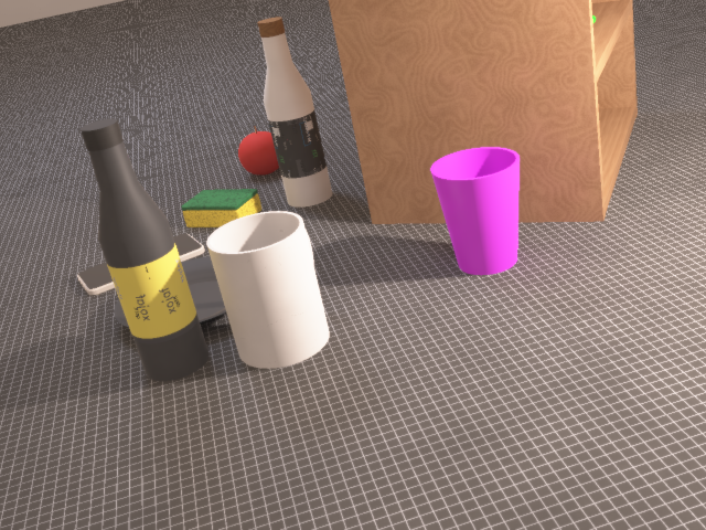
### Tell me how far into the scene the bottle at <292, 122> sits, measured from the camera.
41.0 in

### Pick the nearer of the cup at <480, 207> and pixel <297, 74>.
the cup at <480, 207>

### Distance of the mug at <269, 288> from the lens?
28.2 in

